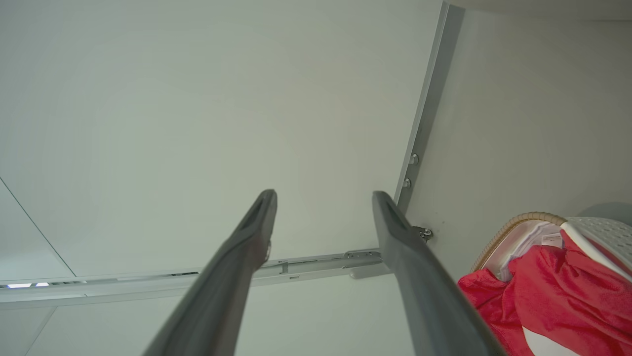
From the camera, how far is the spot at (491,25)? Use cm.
52.2 cm

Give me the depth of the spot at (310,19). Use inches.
21.4 in

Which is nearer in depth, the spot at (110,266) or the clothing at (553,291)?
The clothing at (553,291)

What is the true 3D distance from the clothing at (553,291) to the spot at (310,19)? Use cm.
63.5 cm

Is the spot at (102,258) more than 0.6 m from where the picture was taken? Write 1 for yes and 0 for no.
1

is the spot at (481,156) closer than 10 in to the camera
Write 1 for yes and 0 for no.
0

